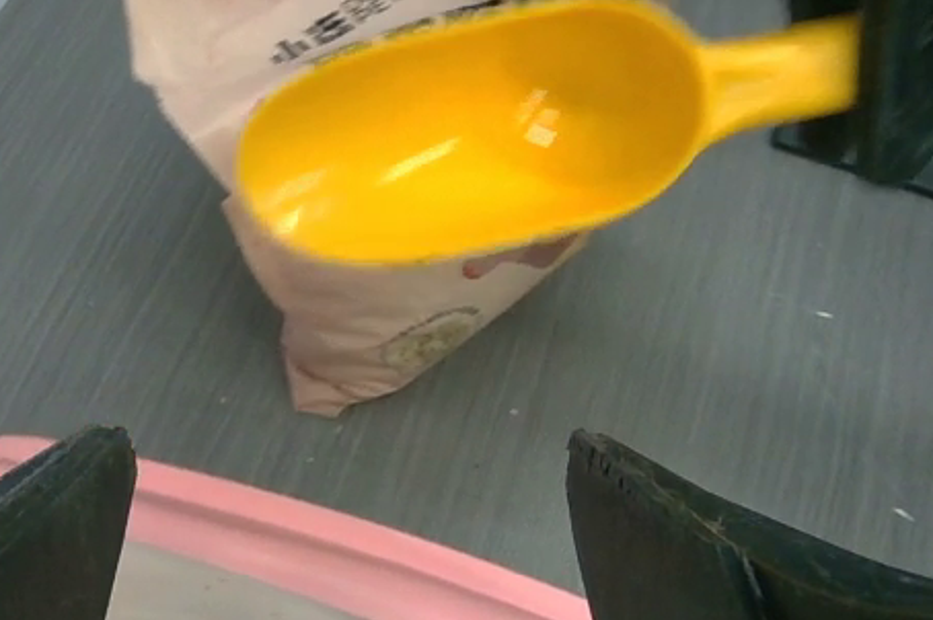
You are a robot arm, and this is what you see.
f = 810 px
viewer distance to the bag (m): 0.33
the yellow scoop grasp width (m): 0.06
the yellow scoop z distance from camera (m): 0.22
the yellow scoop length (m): 0.16
